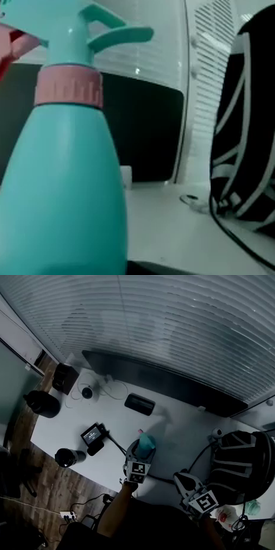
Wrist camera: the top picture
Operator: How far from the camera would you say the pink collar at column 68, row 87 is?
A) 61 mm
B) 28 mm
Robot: A)
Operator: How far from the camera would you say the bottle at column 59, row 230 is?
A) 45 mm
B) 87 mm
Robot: A)
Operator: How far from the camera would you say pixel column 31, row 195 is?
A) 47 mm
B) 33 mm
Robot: A)
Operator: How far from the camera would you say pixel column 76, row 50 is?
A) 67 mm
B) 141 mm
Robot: A)
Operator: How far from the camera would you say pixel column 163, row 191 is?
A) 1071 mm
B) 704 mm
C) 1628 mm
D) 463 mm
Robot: D)
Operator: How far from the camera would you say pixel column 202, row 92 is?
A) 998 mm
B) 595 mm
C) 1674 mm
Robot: B)
